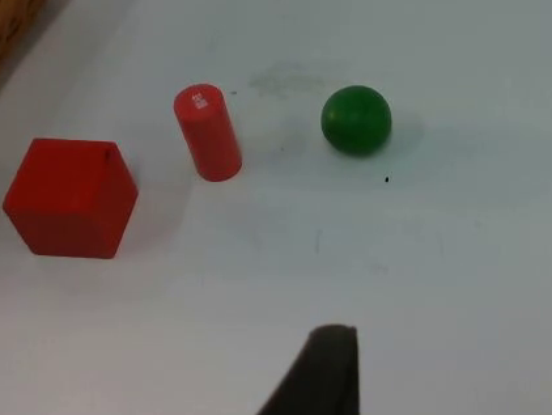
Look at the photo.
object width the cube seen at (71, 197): 7.3 centimeters
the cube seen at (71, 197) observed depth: 42.8 centimeters
